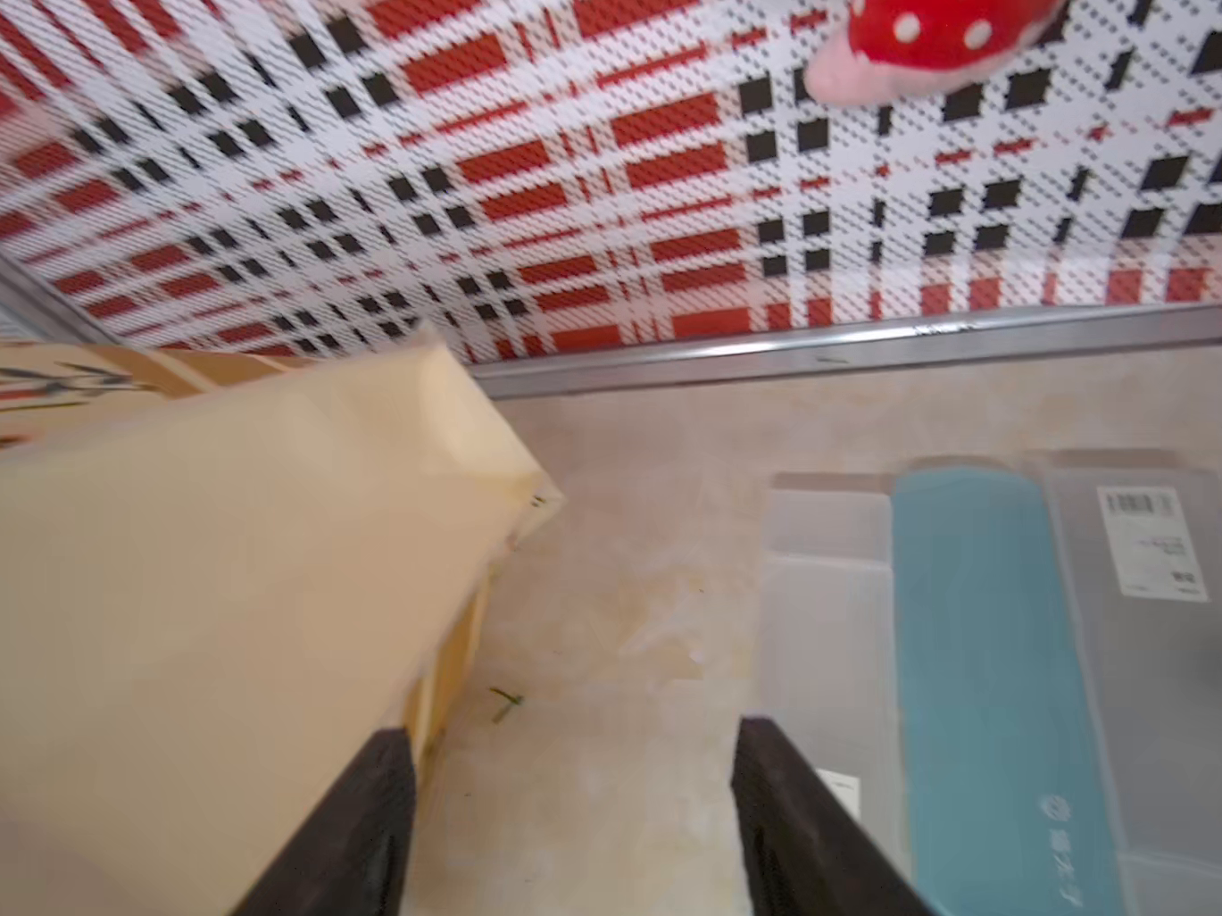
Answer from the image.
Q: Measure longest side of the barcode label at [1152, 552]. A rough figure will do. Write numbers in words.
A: five centimetres
